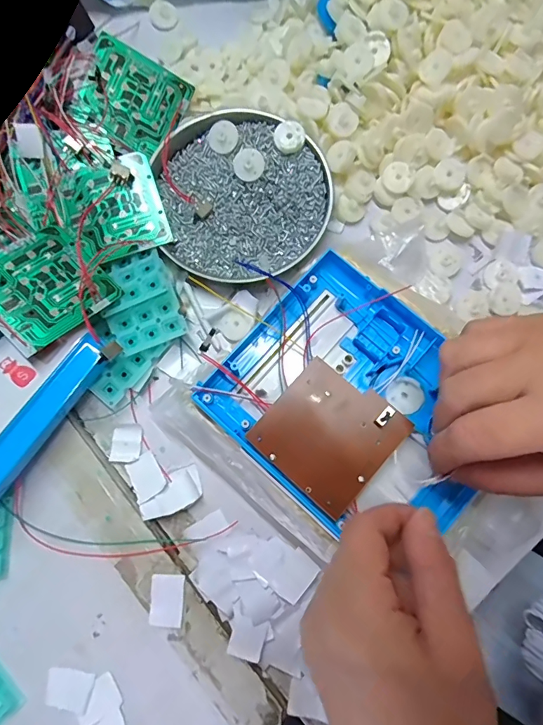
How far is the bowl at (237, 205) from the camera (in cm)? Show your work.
Edge pixels: (160, 196), (334, 196)
True size: about 13.0 cm
Size in the image = 334 - 160 = 174 px
Focal length: about 430 px
Distance from the camera = focal length * true size / size in the image = 430 * 13.0 / 174 = 32.1 cm
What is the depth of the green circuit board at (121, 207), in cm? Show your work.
Edge pixels: (62, 227), (160, 197)
True size: about 7.3 cm
Size in the image = sqrt((160 - 62)^2 + (227 - 197)^2) = 102 px
Distance from the camera = focal length * true size / size in the image = 430 * 7.3 / 102 = 30.8 cm
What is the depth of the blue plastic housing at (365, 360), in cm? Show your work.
Edge pixels: (259, 322), (462, 513)
True size: about 17.3 cm
Size in the image = sqrt((462 - 259)^2 + (513 - 322)^2) = 279 px
Distance from the camera = focal length * true size / size in the image = 430 * 17.3 / 279 = 26.7 cm
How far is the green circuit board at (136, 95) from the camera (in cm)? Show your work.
Edge pixels: (93, 46), (188, 104)
True size: about 8.4 cm
Size in the image = sqrt((188 - 93)^2 + (104 - 46)^2) = 111 px
Distance from the camera = focal length * true size / size in the image = 430 * 8.4 / 111 = 32.5 cm
